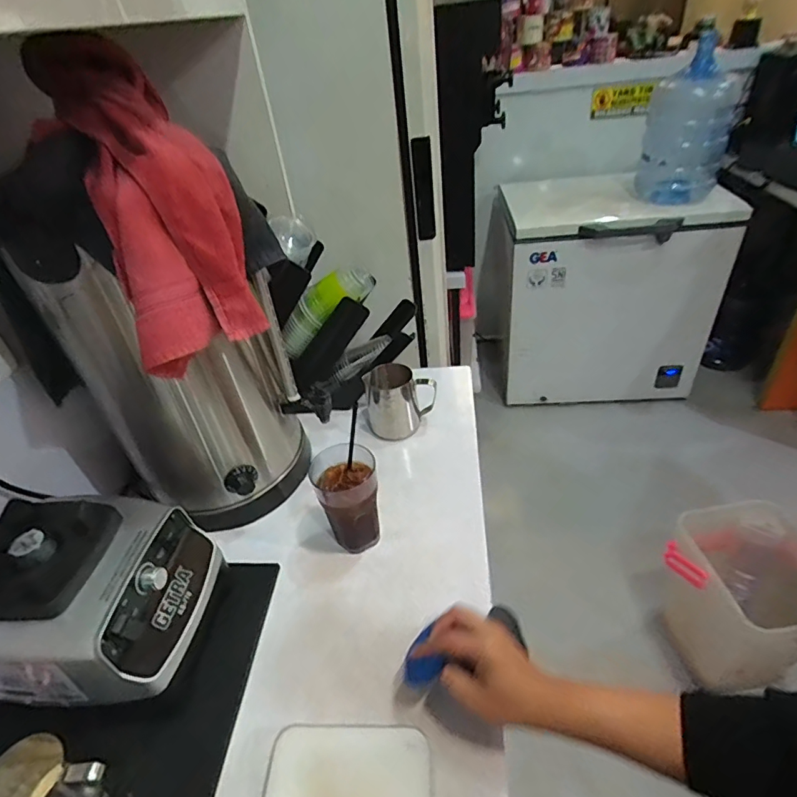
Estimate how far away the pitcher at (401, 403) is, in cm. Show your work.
Opposite edges: (395, 362), (395, 441)
True span: about 13.9 cm
Apparent span = 441 - 362 = 79 px
Focal length: about 490 px
Depth = focal length * true span / apparent span = 490 * 13.9 / 79 = 86.2 cm
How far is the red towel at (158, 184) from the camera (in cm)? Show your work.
Opposite edges: (28, 36), (189, 362)
True span: about 37.9 cm
Apparent span = sqrt((189 - 28)^2 + (362 - 36)^2) = 364 px
Depth = focal length * true span / apparent span = 490 * 37.9 / 364 = 51.0 cm
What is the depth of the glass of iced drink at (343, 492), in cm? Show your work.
Opposite edges: (332, 446), (374, 546)
True span: about 15.1 cm
Apparent span = sqrt((374 - 332)^2 + (546 - 446)^2) = 108 px
Depth = focal length * true span / apparent span = 490 * 15.1 / 108 = 68.5 cm
